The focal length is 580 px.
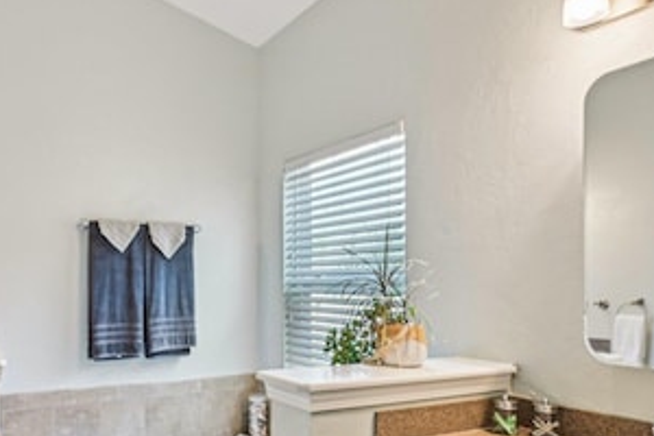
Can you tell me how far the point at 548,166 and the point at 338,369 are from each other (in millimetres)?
895

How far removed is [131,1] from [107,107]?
0.59m

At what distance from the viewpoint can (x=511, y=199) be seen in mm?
2034

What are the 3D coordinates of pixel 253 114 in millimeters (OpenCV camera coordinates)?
(-453, -588, 3424)

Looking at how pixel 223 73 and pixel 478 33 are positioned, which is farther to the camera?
pixel 223 73

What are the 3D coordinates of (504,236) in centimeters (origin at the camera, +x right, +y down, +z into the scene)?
(57, 8, 204)

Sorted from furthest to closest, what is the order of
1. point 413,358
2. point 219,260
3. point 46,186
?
point 219,260 > point 46,186 > point 413,358

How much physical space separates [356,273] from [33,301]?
5.12 feet

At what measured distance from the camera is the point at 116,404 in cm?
273

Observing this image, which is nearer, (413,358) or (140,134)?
(413,358)

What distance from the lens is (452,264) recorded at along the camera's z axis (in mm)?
2217

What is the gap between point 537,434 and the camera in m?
1.77

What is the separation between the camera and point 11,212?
258cm

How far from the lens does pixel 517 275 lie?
1.99 m

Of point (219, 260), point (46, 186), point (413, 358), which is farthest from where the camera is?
point (219, 260)

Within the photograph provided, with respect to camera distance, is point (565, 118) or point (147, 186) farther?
point (147, 186)

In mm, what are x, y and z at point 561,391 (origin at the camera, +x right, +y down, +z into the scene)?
(687, 534, 1828)

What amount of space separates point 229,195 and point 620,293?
209cm

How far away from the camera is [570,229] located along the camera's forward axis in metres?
1.86

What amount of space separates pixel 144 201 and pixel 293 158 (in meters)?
0.82

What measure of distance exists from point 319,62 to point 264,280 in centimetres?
120

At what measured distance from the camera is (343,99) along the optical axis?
111 inches

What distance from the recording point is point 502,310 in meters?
2.02
